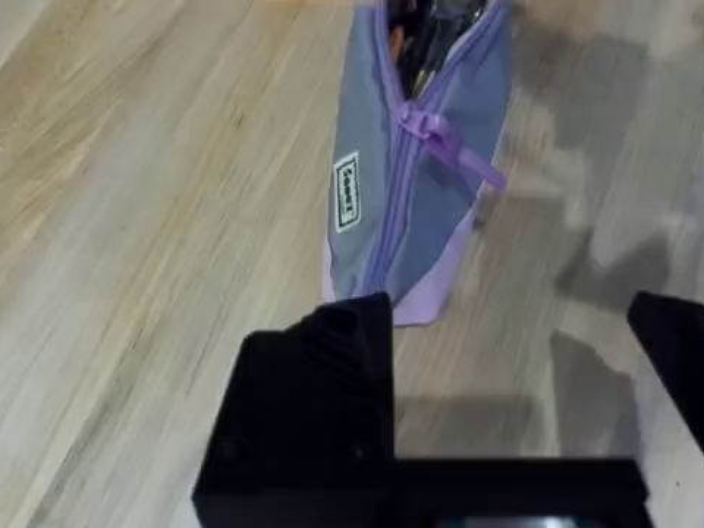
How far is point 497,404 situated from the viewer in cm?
29.6

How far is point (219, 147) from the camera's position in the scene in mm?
360

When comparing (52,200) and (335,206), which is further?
(52,200)

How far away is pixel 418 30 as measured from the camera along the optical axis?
0.339 meters

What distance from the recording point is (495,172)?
258 mm

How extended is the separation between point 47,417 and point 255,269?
14.3 centimetres

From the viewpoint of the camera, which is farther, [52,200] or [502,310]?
[52,200]

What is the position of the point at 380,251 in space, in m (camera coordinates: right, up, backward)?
(0.014, 0.006, -0.253)

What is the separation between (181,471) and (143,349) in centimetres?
7.3

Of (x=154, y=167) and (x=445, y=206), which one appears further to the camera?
(x=154, y=167)

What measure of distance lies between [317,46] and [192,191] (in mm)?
134

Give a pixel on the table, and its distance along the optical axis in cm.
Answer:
(101, 222), 35.0 cm

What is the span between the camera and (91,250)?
34.5cm

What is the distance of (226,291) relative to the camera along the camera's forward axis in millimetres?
330

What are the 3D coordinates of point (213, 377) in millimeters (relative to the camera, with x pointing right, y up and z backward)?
(-79, -66, -314)

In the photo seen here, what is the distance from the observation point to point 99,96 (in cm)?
37.9

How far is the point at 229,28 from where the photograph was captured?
0.387m

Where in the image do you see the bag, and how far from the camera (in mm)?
(417, 147), 239 mm

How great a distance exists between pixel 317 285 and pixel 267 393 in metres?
0.190
